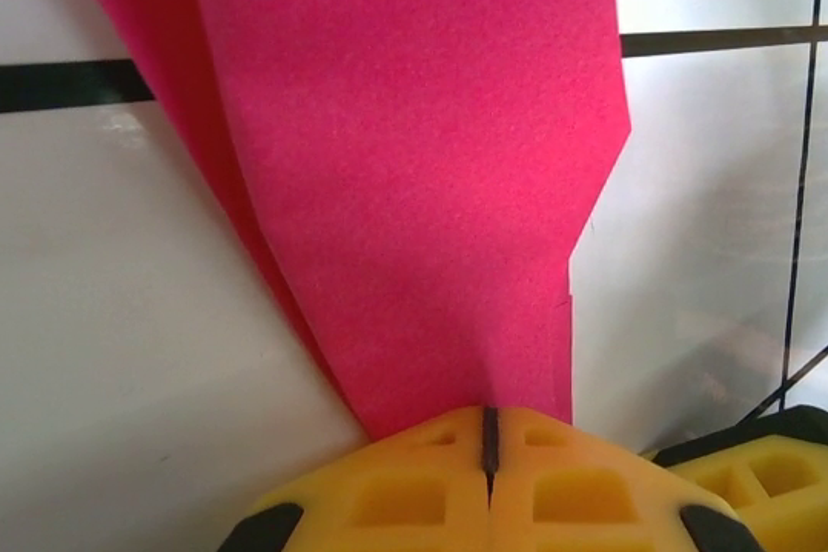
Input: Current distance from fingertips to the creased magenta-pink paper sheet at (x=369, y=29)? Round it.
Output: around 0.06 m
